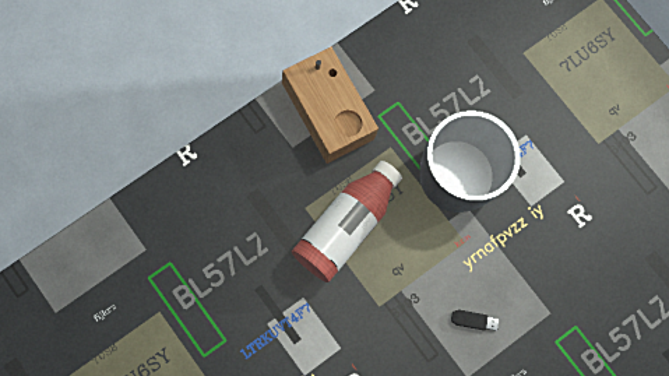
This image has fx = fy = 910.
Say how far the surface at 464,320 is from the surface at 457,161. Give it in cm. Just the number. 17.4
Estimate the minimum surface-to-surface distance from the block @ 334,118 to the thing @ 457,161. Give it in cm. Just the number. 5.3
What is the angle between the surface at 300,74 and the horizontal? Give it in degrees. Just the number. 0
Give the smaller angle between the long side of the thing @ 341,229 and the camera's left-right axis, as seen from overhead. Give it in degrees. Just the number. 51
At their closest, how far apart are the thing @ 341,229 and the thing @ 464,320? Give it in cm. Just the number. 12.0
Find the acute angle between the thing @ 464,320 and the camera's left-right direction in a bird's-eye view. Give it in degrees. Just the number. 10
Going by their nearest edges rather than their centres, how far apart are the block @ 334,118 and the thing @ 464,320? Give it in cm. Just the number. 20.4
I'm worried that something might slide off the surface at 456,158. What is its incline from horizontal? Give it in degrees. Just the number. 0
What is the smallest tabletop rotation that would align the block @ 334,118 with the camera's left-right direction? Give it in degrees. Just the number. 61
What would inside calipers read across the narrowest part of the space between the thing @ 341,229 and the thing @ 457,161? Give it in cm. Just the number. 2.1
